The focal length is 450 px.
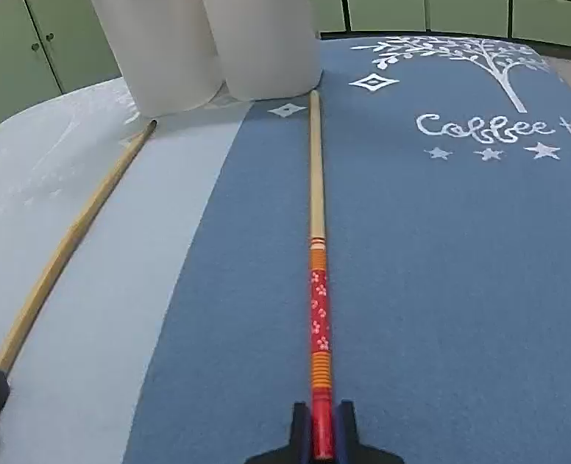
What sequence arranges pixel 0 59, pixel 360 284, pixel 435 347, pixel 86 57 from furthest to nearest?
pixel 86 57
pixel 0 59
pixel 360 284
pixel 435 347

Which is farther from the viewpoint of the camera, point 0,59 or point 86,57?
point 86,57

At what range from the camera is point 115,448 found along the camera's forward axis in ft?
0.41

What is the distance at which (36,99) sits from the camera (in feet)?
4.85

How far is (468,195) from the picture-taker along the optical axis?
0.19 metres

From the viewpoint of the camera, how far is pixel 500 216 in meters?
0.17

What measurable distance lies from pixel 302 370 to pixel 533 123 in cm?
19.9

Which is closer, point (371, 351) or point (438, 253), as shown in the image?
point (371, 351)

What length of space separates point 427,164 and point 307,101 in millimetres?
108

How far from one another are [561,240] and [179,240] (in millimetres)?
164

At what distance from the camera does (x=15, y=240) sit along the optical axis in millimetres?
240

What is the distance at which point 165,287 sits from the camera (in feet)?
0.58

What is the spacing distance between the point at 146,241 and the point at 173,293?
42mm

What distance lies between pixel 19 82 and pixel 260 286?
167.2cm

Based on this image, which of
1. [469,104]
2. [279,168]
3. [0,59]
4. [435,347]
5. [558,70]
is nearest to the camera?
[435,347]

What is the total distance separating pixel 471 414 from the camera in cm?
11.3

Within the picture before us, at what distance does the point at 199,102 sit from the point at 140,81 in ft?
0.15

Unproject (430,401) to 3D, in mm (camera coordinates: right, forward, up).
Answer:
(42, 119, -48)

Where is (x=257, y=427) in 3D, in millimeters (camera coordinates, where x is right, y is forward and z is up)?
(-9, 124, -57)

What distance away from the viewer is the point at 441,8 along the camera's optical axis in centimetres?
173.6

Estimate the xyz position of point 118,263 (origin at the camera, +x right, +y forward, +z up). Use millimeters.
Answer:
(-77, 197, -12)

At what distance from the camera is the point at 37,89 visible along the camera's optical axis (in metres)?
1.47

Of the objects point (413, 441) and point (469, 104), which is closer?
point (413, 441)
